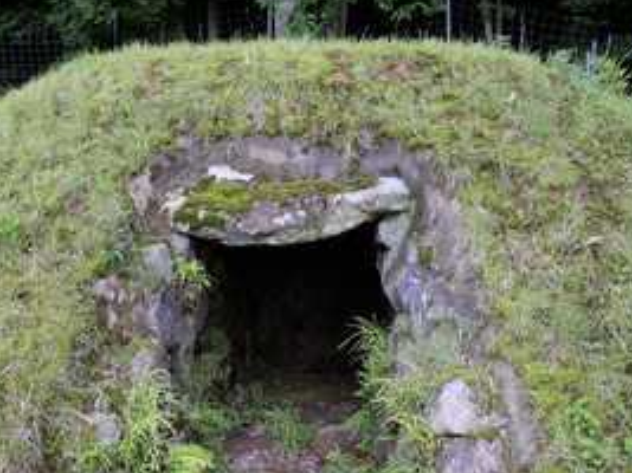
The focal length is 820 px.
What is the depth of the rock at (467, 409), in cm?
430.5
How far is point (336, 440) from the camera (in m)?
5.367
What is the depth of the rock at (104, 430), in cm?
443.0
